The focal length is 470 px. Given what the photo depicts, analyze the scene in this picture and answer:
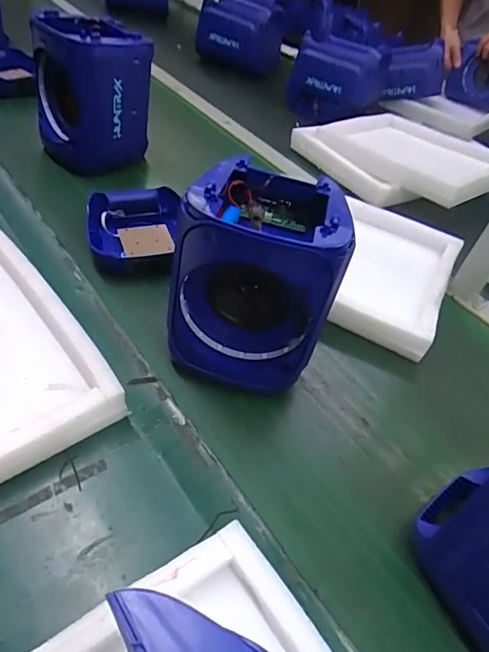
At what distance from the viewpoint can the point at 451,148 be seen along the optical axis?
1168mm

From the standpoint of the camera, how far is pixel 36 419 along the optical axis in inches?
17.18

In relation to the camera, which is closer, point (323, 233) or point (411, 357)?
point (323, 233)

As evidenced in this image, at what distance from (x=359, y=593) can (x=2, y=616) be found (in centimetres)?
30.4

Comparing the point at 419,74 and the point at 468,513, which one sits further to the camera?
the point at 419,74

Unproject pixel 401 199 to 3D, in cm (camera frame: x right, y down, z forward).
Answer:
(32.1, -25.8, 95.6)

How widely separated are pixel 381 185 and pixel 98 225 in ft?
1.964

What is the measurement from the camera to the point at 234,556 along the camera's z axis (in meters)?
0.373

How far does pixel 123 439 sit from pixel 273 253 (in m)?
0.244

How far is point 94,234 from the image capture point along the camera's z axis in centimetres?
72.4

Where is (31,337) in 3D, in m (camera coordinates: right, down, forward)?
(-0.240, 0.013, 0.526)

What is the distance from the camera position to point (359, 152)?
3.720ft

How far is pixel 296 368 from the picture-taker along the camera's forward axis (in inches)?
20.92

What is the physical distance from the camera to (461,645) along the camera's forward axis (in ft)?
1.362

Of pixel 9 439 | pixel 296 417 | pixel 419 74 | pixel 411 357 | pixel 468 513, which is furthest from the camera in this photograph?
pixel 419 74

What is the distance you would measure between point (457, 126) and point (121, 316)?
1284 millimetres

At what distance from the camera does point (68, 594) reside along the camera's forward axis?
378mm

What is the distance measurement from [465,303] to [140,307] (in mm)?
524

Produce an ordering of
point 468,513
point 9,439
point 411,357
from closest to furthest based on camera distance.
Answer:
point 468,513 → point 9,439 → point 411,357

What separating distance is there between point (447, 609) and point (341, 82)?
47.80 inches

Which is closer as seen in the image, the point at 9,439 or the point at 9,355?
the point at 9,439

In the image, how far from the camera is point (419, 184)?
3.011ft

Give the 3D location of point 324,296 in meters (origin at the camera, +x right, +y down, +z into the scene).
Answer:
(0.082, -0.031, 0.476)
